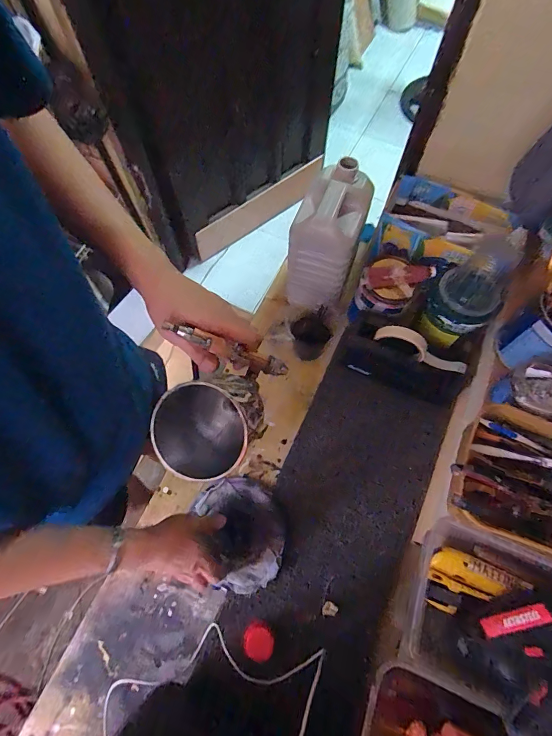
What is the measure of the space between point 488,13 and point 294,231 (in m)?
0.609

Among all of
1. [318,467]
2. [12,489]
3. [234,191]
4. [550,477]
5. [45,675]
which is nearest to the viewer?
[12,489]

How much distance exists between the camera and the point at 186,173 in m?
1.296

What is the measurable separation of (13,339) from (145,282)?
13.2 centimetres

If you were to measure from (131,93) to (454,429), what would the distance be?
1.322 meters

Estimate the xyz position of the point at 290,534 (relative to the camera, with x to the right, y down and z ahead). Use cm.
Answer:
(2.2, 25.7, 56.2)

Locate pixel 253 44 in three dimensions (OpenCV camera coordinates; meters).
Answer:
(-0.064, -0.923, 1.037)

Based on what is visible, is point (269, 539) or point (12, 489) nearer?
point (12, 489)

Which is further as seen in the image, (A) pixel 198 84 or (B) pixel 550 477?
(A) pixel 198 84

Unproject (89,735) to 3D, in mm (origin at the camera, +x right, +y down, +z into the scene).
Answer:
(-246, 485, 480)

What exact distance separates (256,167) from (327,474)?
114.9 centimetres

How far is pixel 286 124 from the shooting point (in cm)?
121.4

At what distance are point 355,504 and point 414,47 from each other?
264.2 centimetres

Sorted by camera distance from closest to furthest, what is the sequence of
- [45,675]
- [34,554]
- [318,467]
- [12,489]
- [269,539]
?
[12,489] → [34,554] → [269,539] → [318,467] → [45,675]

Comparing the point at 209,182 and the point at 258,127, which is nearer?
the point at 258,127

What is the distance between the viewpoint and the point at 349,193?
56.8 cm

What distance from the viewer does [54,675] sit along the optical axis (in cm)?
50.7

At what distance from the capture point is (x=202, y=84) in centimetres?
112.4

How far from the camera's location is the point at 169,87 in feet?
3.700

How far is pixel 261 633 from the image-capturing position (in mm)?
502

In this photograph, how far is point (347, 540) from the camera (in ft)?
1.838

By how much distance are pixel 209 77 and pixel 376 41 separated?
1706 millimetres

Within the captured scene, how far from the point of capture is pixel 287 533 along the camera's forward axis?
56.2 centimetres
